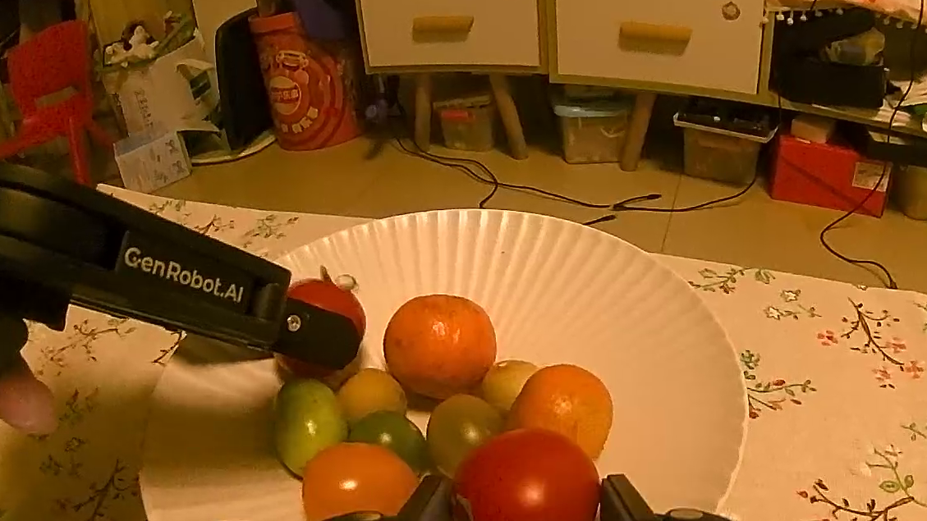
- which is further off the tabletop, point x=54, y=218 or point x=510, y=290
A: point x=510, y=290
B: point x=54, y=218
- B
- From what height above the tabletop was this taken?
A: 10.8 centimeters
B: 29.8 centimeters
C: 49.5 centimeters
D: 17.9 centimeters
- D
